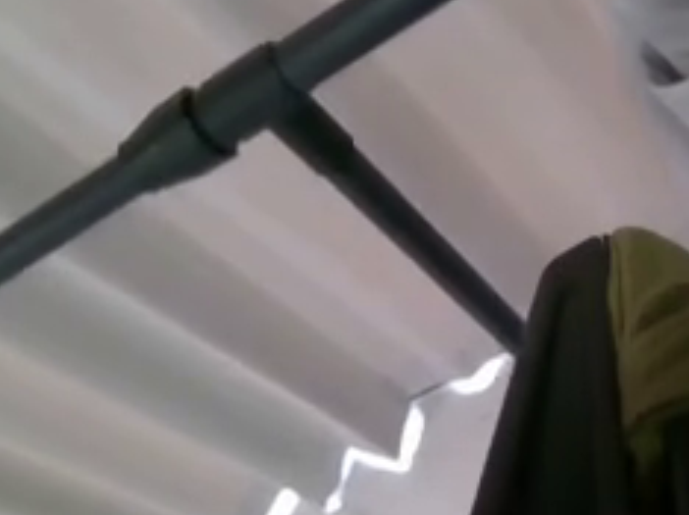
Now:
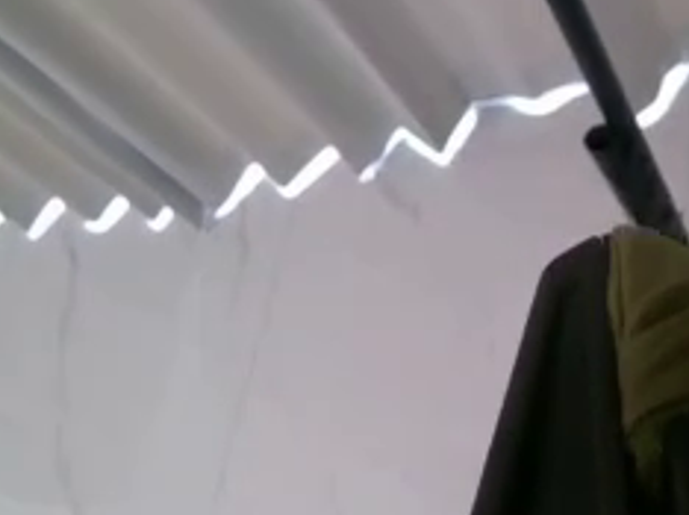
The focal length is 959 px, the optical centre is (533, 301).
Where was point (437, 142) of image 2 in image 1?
[390, 451]
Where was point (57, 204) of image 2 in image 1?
out of view
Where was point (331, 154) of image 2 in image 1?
[288, 497]
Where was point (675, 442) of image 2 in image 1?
on the gripper
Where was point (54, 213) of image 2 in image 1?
out of view
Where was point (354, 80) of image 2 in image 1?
[292, 419]
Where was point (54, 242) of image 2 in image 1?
out of view
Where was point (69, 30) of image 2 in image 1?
out of view
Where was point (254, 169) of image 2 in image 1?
out of view
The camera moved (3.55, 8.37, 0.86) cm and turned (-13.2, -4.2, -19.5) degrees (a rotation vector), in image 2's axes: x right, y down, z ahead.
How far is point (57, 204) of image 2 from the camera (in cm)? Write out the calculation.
Match in image 1: out of view, so can't triangulate
Estimated depth ≈ 206.5 cm
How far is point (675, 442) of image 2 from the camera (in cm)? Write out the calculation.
Match in image 1: it moves with the camera, so can't triangulate
Estimated depth ≈ 9.3 cm
